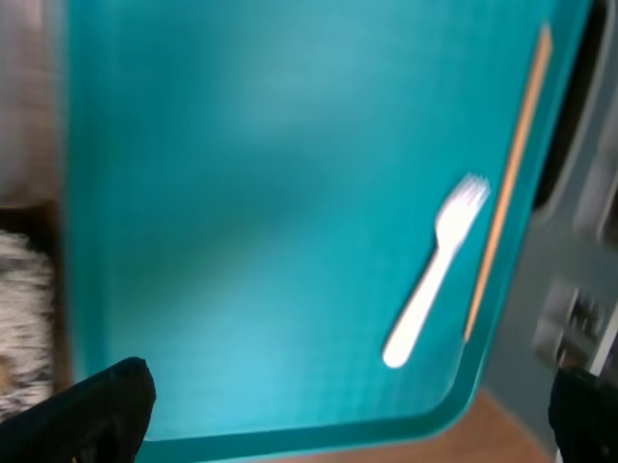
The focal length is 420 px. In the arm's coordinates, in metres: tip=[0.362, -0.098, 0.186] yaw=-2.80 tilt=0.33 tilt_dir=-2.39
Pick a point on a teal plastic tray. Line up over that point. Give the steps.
Teal plastic tray: at (283, 121)
Where the gripper would land: (262, 192)
Offset right in the image ≈ 0.015 m
Offset up in the image ≈ 0.045 m
Image right, in the arm's axes = (cos(yaw), sin(yaw)) = (cos(-2.80), sin(-2.80)) = (-0.942, -0.335)
Image up, in the arm's axes = (-sin(yaw), cos(yaw)) = (0.335, -0.942)
Move = offset right × image right + offset up × image up = 0.015 × (-0.942, -0.335) + 0.045 × (0.335, -0.942) = (0.001, -0.047) m
Goal = tip + move = (0.362, -0.098) + (0.001, -0.047) = (0.363, -0.145) m
Length of the move = √(0.001² + (-0.047)²) = 0.047 m
Lined up before moving (within 0.02 m)? 0.047 ≥ 0.02, so no
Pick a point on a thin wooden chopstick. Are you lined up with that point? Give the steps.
Thin wooden chopstick: at (545, 43)
Where the gripper would land: (262, 192)
Offset right in the image ≈ 0.195 m
Offset up in the image ≈ 0.096 m
Image right, in the arm's axes = (cos(yaw), sin(yaw)) = (cos(-2.80), sin(-2.80)) = (-0.942, -0.335)
Image up, in the arm's axes = (-sin(yaw), cos(yaw)) = (0.335, -0.942)
Move = offset right × image right + offset up × image up = 0.195 × (-0.942, -0.335) + 0.096 × (0.335, -0.942) = (-0.152, -0.156) m
Goal = tip + move = (0.362, -0.098) + (-0.152, -0.156) = (0.210, -0.254) m
Length of the move = √((-0.152)² + (-0.156)²) = 0.218 m
Lined up (within 0.02 m)? 0.218 ≥ 0.02, so no
